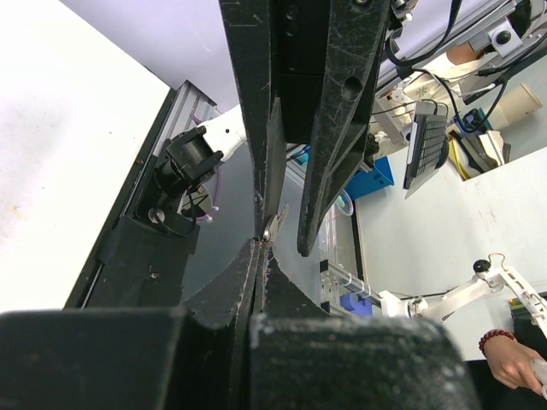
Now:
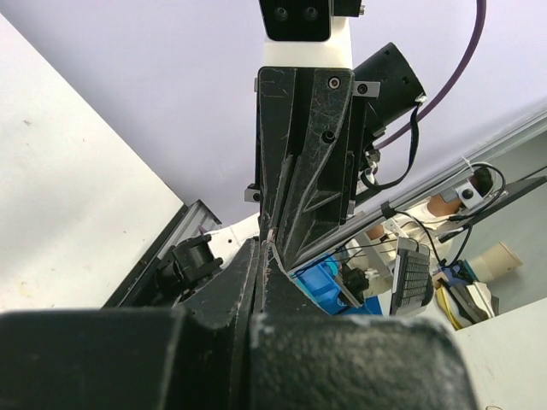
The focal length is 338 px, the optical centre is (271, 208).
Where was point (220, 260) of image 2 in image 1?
[219, 153]
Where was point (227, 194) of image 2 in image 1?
[217, 70]
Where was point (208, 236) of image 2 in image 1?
[203, 128]
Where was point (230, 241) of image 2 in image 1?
[227, 131]
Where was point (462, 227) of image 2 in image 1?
[494, 83]
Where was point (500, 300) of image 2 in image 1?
[512, 146]
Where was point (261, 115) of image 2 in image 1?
moved
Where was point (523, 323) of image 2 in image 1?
[533, 168]
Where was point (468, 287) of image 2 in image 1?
[481, 137]
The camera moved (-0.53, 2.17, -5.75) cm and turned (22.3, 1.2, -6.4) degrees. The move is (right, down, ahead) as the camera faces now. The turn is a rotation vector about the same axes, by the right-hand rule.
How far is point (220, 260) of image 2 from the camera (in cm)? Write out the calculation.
Match in image 1: (219, 153)
Lens distortion: small
Corrected for the turn = (219, 153) rotated by (-22.3, -1.2, 6.4) degrees = (210, 280)
Disparity in y = 280 − 260 = 20 px
Pixels from centre = 280 − 208 = 72 px
Depth = (focal length × move down − pixels from centre × move ahead) / disparity = (338 × 2.17 − 72 × (-5.75)) / 20 = (733.46 − (-414)) / 20 = 1147.46 / 20 = 57.4 cm
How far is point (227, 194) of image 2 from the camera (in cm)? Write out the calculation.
Match in image 1: (217, 70)
Lens distortion: small
Corrected for the turn = (217, 70) rotated by (-22.3, -1.2, 6.4) degrees = (222, 203)
Disparity in y = 203 − 194 = 9 px, too small to triangulate
Depth by eye ≈ 88.3 cm
